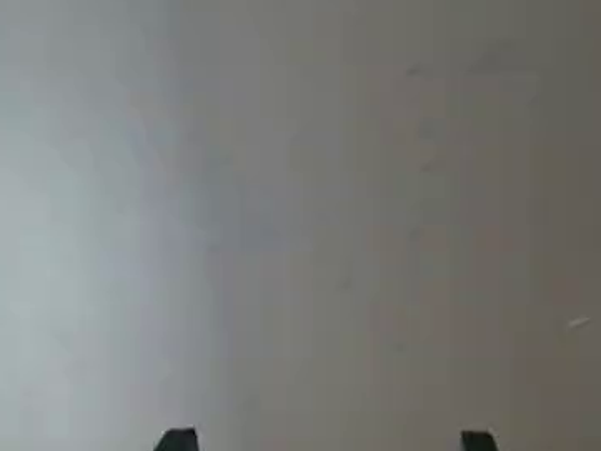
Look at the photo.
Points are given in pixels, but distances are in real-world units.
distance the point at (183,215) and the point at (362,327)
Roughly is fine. ~13 centimetres
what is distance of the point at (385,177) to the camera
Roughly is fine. ~37 centimetres
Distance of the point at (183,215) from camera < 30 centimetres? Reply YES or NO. NO
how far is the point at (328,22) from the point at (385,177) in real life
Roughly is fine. ~9 centimetres
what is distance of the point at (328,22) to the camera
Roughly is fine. ~35 centimetres
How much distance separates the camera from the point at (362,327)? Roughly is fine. ~40 centimetres
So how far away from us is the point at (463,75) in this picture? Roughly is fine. ~34 centimetres
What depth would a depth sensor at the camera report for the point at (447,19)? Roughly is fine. ~34 centimetres
